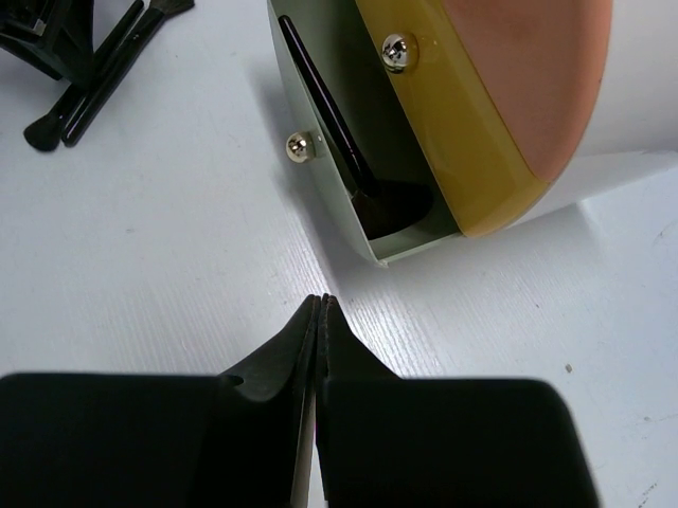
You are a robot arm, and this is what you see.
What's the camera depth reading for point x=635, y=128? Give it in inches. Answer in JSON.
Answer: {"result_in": 6.8}
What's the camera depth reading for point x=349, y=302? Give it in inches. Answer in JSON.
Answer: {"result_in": 13.1}
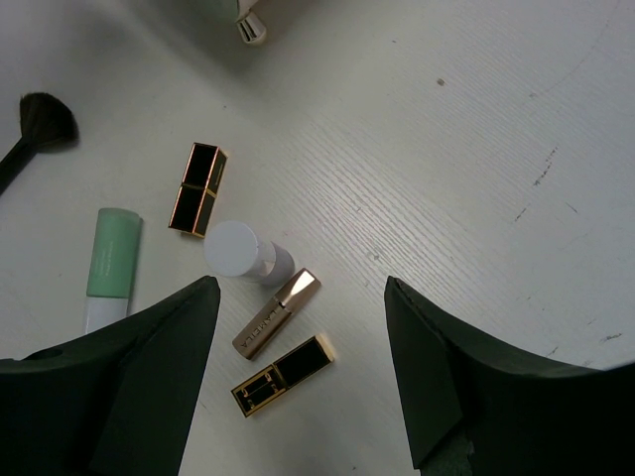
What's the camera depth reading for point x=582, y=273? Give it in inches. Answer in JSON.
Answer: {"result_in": 11.2}
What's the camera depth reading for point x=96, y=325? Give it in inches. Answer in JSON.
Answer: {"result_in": 11.6}
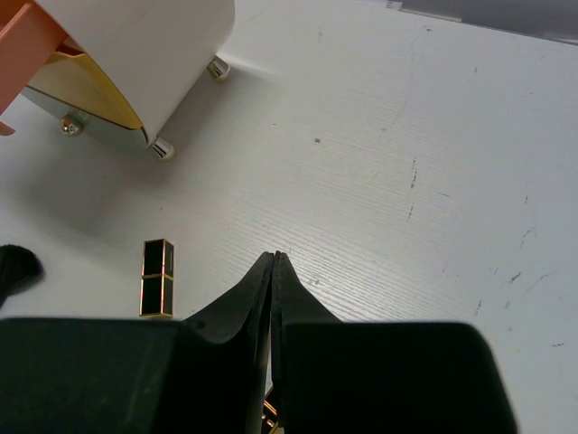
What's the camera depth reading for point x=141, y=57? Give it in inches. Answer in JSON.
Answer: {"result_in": 11.1}
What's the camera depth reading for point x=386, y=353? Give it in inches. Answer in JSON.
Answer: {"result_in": 1.3}
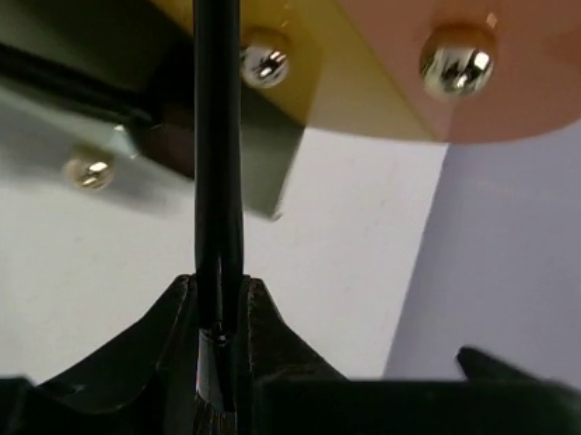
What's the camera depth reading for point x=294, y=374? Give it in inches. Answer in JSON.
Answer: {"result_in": 3.2}
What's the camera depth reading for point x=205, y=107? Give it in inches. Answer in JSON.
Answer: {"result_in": 5.1}
